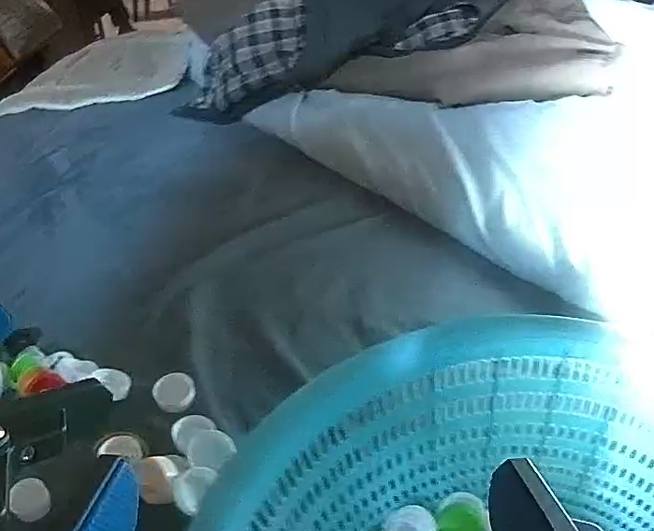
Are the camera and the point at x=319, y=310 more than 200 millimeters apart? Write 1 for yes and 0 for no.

1

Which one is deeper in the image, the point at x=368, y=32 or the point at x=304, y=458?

The point at x=368, y=32.

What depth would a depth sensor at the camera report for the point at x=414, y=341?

321 millimeters.

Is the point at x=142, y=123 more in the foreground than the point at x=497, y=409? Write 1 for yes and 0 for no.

0

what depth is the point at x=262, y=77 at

805 millimeters.

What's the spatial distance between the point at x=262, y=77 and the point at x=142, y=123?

219 millimeters.

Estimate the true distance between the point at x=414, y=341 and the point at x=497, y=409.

74 millimeters.

